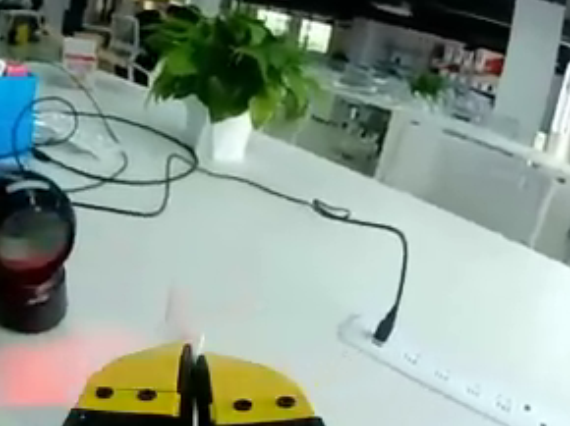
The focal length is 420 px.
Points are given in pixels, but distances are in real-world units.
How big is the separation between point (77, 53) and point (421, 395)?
1.28m

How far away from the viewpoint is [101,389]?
8.4 cm

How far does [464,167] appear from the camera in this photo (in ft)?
3.27

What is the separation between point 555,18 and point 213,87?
5210mm

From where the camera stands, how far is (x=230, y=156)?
868mm

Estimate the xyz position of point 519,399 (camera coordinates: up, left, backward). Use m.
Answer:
(-0.220, -0.274, -0.387)

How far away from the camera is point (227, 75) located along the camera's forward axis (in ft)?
2.40

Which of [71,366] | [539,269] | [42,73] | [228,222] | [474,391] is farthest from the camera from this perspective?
[42,73]

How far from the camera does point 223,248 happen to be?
0.55 m

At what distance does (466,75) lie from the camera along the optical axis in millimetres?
4828

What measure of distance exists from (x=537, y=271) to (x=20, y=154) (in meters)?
0.99

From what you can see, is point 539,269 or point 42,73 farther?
point 42,73

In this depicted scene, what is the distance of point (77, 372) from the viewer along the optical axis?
29.4 centimetres

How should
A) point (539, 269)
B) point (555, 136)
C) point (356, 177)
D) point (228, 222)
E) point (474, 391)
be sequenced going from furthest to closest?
point (555, 136), point (356, 177), point (539, 269), point (228, 222), point (474, 391)

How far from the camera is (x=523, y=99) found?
4443 millimetres

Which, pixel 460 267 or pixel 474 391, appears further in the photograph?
pixel 460 267

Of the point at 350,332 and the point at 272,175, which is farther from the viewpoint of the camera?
the point at 272,175

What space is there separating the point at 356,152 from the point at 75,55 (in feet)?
10.99

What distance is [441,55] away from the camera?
15.972 ft

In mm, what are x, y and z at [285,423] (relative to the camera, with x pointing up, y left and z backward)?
(-44, -2, -79)

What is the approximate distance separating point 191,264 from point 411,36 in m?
5.26

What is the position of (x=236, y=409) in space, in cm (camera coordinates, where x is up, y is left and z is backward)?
(-4.5, 0.9, -8.6)

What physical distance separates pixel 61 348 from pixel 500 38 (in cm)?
567.5
